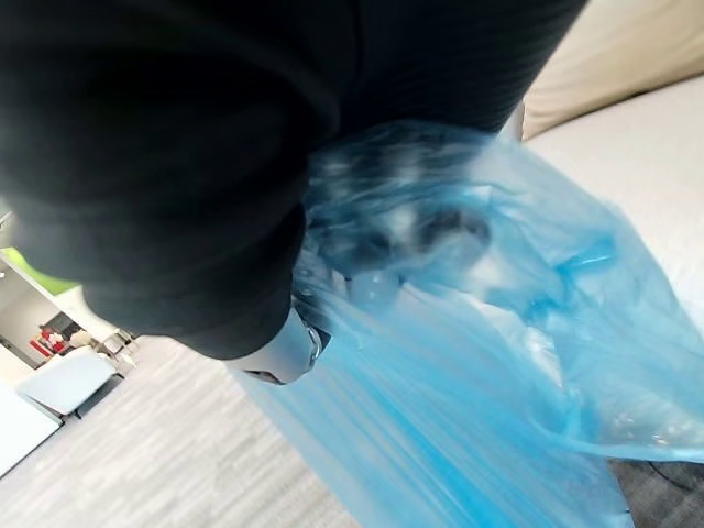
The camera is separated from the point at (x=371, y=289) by 11.0 cm.
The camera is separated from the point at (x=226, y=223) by 4.6 cm.
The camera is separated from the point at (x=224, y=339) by 7.0 cm.
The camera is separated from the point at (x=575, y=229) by 13.8 cm.
